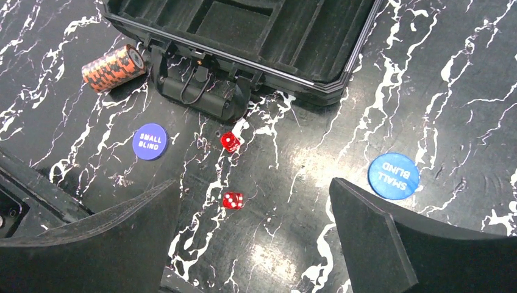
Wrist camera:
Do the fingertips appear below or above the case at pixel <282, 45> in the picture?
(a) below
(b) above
a
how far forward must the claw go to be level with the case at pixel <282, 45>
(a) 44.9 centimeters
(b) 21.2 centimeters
b
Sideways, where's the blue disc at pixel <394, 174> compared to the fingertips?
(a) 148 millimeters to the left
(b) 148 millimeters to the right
b
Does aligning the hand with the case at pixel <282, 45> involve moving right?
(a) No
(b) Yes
b
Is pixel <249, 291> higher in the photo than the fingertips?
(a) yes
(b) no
b
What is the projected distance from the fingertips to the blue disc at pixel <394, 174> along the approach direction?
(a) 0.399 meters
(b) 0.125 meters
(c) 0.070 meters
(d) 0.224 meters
c
